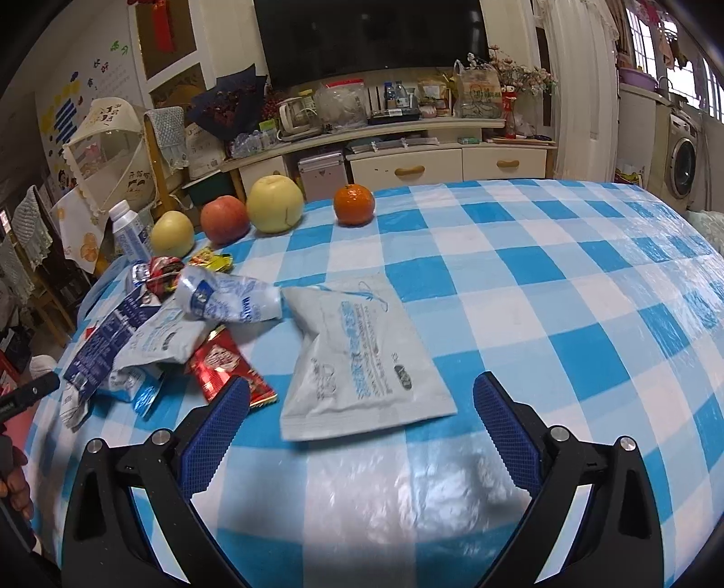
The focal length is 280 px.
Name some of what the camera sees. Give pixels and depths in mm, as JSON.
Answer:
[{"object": "grey pouch", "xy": [362, 357], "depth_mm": 165}, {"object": "worktop", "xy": [543, 293], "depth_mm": 201}]

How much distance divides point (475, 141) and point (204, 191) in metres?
1.499

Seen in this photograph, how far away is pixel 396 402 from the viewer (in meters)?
0.146

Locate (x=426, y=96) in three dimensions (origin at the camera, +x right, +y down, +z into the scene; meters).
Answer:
(0.334, -1.090, 1.177)

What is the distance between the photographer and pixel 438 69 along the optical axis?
1121 millimetres

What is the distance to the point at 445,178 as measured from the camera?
127.6cm

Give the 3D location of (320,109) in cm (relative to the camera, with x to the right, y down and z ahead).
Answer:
(-20.4, -89.1, 107.5)

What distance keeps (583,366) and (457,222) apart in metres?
0.217

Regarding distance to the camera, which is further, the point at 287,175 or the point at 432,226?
the point at 287,175

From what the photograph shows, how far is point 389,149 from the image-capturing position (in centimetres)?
120.8

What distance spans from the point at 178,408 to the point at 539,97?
6.541 feet

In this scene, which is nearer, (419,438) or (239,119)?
(419,438)

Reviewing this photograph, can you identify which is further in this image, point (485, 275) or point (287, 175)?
point (287, 175)

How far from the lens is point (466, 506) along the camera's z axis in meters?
0.104

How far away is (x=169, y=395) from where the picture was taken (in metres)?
0.183

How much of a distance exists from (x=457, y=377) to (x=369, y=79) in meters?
1.601

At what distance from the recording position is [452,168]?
1.244 m

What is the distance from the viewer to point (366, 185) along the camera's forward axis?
50.41 inches
